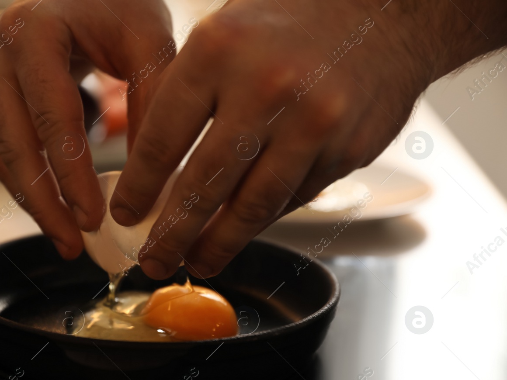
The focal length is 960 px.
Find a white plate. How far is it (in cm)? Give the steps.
Location: (383, 194)
Endpoints: (278, 221), (428, 184)
Size in the image = √((428 - 278)² + (221 - 184)²) = 154 px
Physical size ≈ 10.1 cm
Distance from the camera = focal length · physical size / size in the image = 960 · 10.1 / 154 = 63.0 cm
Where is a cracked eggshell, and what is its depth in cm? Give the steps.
Location: (119, 237)
Endpoints: (100, 266), (178, 168)
Size in the image = √((178 - 100)² + (266 - 168)²) = 125 px
Physical size ≈ 5.5 cm
Distance from the camera = focal length · physical size / size in the image = 960 · 5.5 / 125 = 42.2 cm
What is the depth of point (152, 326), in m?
0.424
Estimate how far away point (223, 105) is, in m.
0.335
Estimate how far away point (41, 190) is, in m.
0.423
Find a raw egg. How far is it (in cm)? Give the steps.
Location: (190, 313)
Endpoints: (145, 305), (237, 321)
Size in the image = √((237 - 145)² + (321 - 305)²) = 93 px
Physical size ≈ 4.1 cm
Distance from the camera = focal length · physical size / size in the image = 960 · 4.1 / 93 = 42.3 cm
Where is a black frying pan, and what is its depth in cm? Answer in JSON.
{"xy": [141, 372], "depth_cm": 34.9}
